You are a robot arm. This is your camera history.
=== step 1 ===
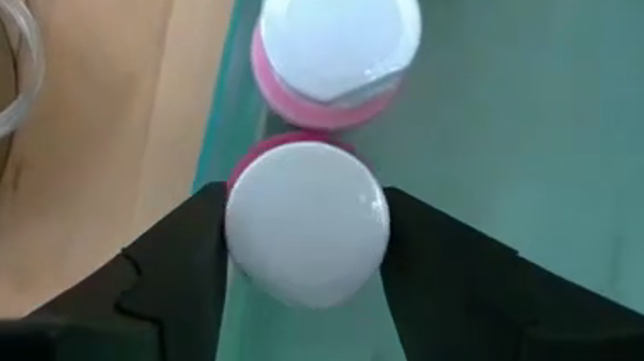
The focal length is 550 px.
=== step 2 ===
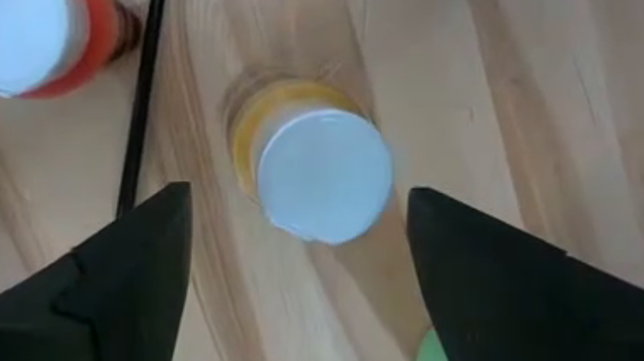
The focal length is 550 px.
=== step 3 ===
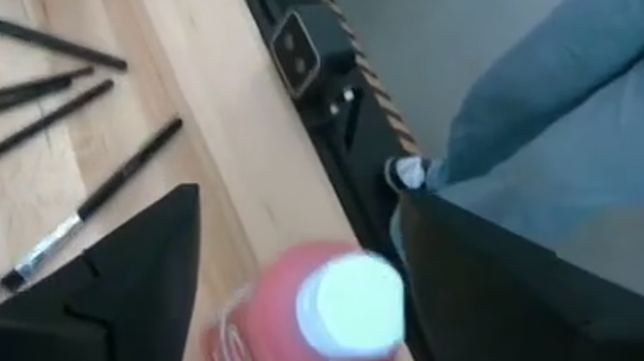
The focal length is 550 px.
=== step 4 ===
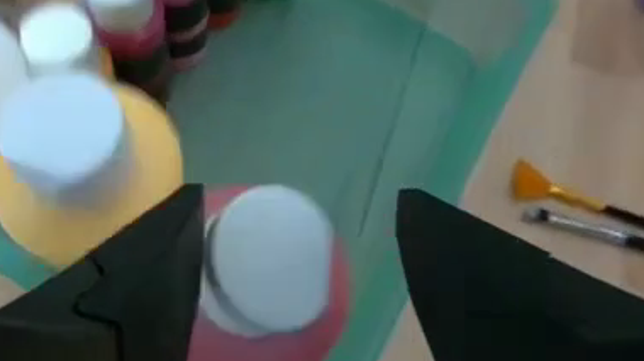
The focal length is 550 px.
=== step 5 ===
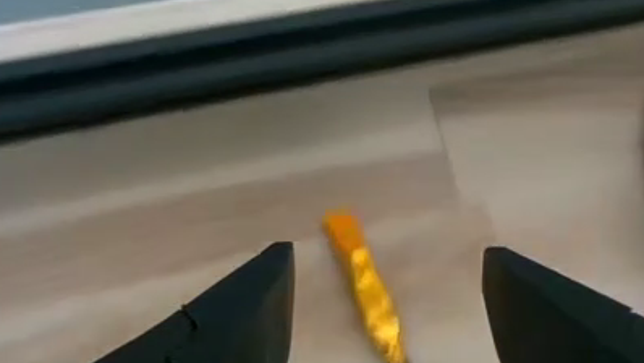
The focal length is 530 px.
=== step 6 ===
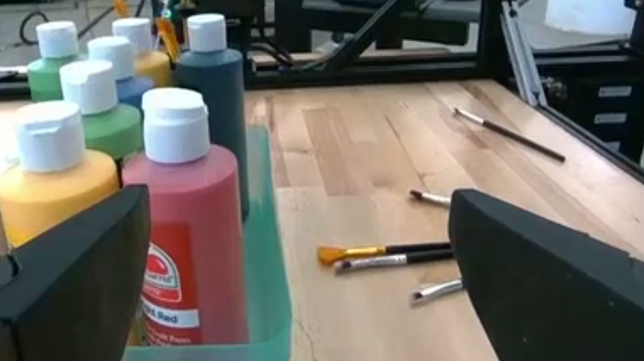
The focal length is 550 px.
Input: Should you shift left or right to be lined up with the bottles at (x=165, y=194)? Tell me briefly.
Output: Left, that's it.
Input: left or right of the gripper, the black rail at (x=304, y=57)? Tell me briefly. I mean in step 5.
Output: Left for the black rail at (x=304, y=57).
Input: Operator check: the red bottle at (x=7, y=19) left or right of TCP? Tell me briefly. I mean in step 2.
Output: Confirmed: left.
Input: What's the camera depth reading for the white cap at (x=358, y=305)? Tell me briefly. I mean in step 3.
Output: The depth is 6.0 in.
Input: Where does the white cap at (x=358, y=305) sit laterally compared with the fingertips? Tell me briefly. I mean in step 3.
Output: About 0.8 in to the right.
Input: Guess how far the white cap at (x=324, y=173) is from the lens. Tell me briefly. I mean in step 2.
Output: About 4.2 in from the camera.
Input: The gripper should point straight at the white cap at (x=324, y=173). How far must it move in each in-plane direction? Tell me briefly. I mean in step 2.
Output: Move the gripper 0.2 in to the right and 0.3 in up.
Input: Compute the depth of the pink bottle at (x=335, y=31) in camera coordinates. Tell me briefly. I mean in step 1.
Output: About 3.5 in from the camera.
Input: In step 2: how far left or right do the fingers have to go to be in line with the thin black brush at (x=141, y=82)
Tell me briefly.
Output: Just about 2.0 in to the left.
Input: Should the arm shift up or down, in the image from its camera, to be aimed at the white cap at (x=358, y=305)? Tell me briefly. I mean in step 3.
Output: Looks like down.
